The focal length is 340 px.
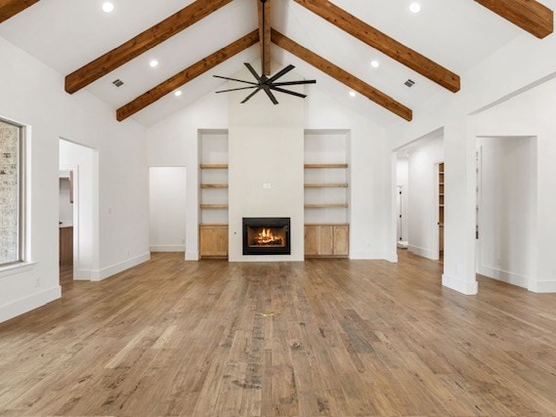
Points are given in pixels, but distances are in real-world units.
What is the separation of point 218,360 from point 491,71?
14.6ft

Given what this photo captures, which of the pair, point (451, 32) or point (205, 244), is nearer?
point (451, 32)

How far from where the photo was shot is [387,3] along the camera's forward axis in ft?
14.2

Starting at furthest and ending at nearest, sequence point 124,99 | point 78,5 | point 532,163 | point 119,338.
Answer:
point 124,99, point 532,163, point 78,5, point 119,338

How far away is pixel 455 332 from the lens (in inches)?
129

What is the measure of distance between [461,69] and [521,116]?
1.30m

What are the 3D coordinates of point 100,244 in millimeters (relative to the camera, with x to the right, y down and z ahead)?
(-3094, 628, 5873)

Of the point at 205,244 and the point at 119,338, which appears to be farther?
the point at 205,244

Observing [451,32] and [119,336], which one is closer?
[119,336]

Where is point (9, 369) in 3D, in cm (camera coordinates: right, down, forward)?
(-198, 119, 248)

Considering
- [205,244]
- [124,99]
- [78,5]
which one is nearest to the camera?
[78,5]

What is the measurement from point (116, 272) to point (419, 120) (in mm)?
6265

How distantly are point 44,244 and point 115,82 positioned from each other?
9.42 ft

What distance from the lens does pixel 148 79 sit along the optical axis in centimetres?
610

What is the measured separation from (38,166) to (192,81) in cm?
376

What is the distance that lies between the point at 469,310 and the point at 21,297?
524cm

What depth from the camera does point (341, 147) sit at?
8.50 meters

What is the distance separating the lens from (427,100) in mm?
5824

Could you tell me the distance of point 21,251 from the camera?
13.5ft

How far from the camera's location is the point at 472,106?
4598mm

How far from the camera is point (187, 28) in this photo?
212 inches

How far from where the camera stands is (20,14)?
351 centimetres

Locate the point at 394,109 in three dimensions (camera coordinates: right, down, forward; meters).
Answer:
(2.25, -1.91, 6.61)
